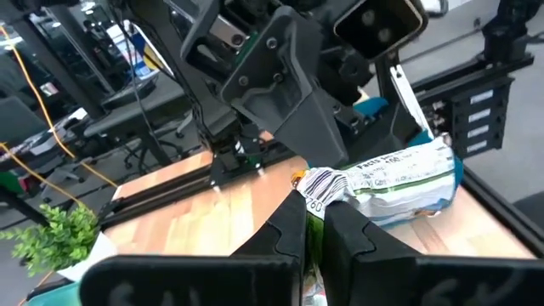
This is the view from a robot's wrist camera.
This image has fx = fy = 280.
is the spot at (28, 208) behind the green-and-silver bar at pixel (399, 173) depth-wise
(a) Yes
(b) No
(a)
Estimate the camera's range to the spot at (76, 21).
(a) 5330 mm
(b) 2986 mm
(b)
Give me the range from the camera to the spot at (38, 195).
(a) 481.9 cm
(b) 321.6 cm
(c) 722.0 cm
(b)
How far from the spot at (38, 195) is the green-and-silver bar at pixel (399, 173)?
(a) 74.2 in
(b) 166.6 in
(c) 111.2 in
(b)
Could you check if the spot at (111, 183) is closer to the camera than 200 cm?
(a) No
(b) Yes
(a)
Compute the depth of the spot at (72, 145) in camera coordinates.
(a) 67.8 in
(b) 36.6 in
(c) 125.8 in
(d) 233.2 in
(a)
